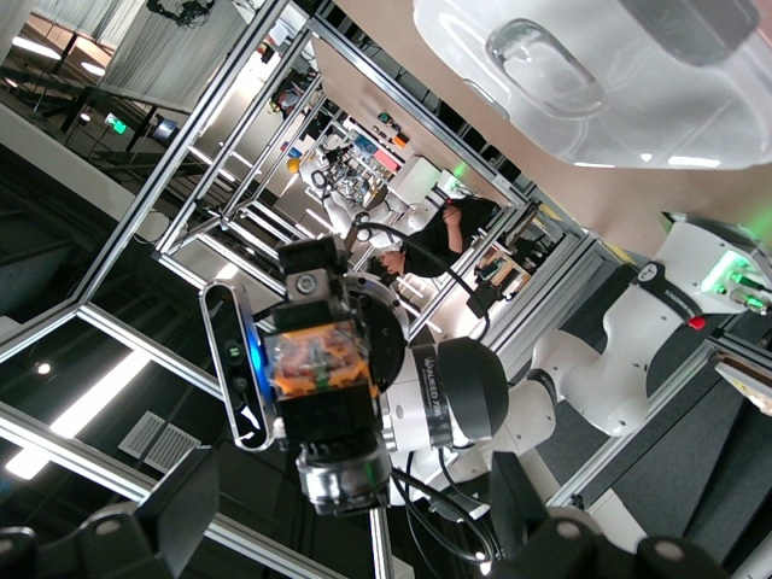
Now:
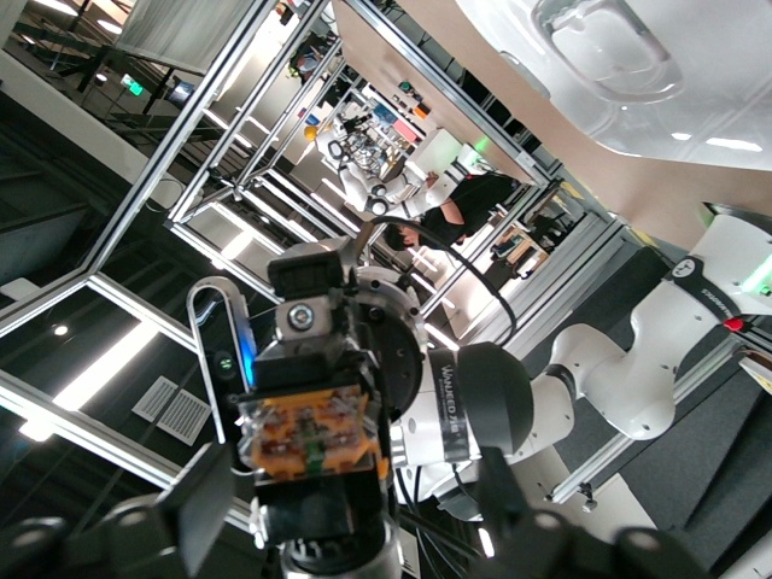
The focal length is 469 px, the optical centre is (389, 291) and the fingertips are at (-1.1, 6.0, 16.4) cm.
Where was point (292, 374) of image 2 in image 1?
[303, 316]
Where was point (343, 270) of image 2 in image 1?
[336, 253]
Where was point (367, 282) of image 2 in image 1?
[354, 279]
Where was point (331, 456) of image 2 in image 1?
[334, 375]
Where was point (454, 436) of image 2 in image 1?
[438, 420]
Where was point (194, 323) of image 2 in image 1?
[207, 315]
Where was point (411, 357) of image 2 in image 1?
[396, 338]
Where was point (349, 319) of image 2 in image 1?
[343, 288]
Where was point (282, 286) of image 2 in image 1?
[289, 265]
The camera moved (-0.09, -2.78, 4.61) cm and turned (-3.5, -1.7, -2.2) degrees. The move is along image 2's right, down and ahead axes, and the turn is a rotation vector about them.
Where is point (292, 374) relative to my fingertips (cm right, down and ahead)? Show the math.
In image 1: (303, 316)
Lens distortion: small
With the camera's turn undone = (303, 316) rotated by (3.5, 1.7, 2.2) degrees = (317, 284)
Shift in y = 284 - 374 = -90 px
Pixels from centre = 284 - 291 = -7 px
Depth = (focal length * move down - pixels from centre * move ahead) / shift = (469 * (-2.78) - (-7) * 4.61) / (-90) = (-1303.82 - (-32.27)) / (-90) = -1271.55 / (-90) = 14.1 cm
Right of the camera = (x - centre x) * depth / focal length = (292 - 389) * 14.1 / 469 = -2.9 cm
Down from the camera = (y - centre y) * depth / focal length = (374 - 291) * 14.1 / 469 = 2.5 cm
Offset = (right, down, depth) - fingertips = (-2.9, 2.5, 14.1) - (-1.1, 6.0, 16.4) = (-1.8, -3.5, -2.3) cm
Would the fingertips close on that exact spot? no
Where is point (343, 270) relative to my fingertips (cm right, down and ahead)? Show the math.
In image 1: (336, 253)
Lens distortion: small
With the camera's turn undone = (336, 253) rotated by (3.5, 1.7, 2.2) degrees = (352, 222)
Shift in y = 222 - 270 = -48 px
Pixels from centre = 222 - 291 = -69 px
Depth = (focal length * move down - pixels from centre * move ahead) / shift = (469 * (-2.78) - (-69) * 4.61) / (-48) = (-1303.82 - (-318.09)) / (-48) = -985.73 / (-48) = 20.5 cm
Right of the camera = (x - centre x) * depth / focal length = (343 - 389) * 20.5 / 469 = -2.0 cm
Down from the camera = (y - centre y) * depth / focal length = (270 - 291) * 20.5 / 469 = -0.9 cm
Offset = (right, down, depth) - fingertips = (-2.0, -0.9, 20.5) - (-1.1, 6.0, 16.4) = (-0.9, -6.9, 4.1) cm
Would the fingertips close on that exact spot? no
